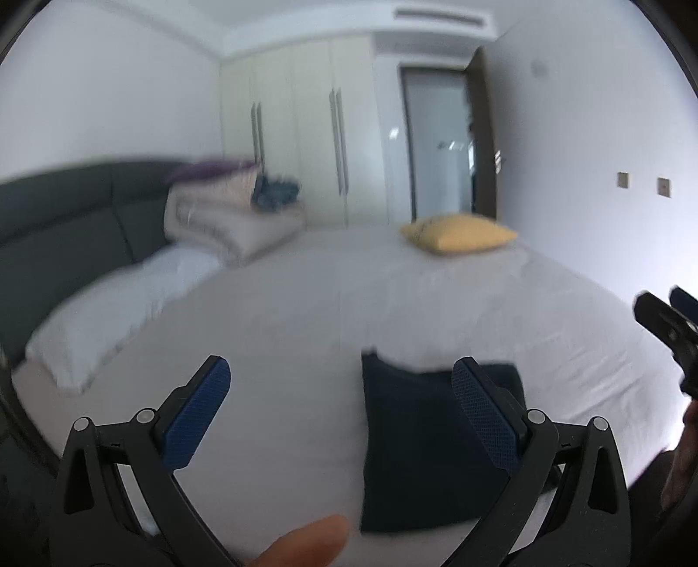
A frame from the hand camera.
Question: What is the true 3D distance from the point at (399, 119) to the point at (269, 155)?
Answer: 4.9 ft

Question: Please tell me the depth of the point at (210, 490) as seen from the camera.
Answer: 0.8 ft

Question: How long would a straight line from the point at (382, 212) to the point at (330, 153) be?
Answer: 2.4 ft

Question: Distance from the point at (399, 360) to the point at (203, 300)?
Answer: 2.3 ft

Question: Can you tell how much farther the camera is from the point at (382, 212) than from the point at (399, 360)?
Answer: 6.5 ft

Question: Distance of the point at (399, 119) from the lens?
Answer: 8.3 ft

